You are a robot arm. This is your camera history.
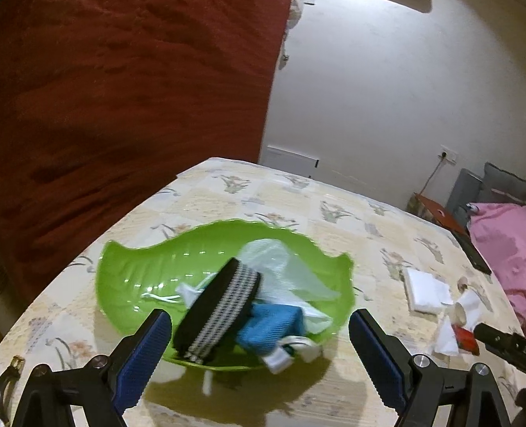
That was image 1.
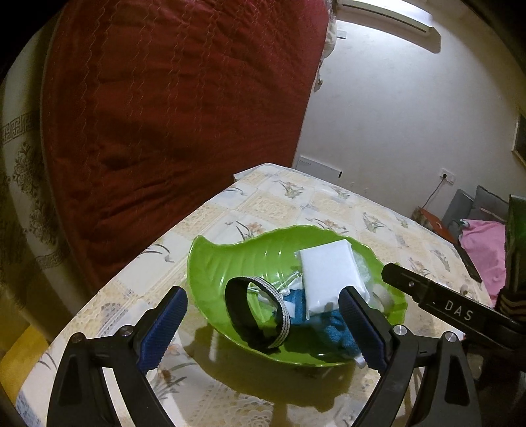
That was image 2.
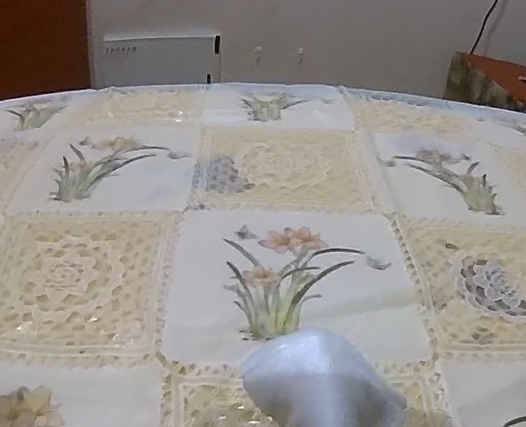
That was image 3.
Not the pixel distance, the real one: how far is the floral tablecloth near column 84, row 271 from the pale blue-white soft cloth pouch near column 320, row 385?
About 0.14 metres

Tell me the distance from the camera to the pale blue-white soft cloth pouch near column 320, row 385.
About 0.13 metres

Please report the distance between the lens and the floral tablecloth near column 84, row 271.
About 0.22 metres

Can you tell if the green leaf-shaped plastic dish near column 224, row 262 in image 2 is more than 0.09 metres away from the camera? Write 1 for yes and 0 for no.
1

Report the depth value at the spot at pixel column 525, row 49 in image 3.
About 1.54 metres

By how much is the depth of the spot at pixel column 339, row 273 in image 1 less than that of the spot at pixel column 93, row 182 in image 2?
0.04 metres

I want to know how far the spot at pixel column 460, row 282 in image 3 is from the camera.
About 0.23 metres

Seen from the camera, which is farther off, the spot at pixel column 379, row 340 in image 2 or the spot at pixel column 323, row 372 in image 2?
The spot at pixel column 323, row 372 in image 2

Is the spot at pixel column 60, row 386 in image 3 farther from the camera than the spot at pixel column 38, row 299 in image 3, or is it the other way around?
The spot at pixel column 38, row 299 in image 3

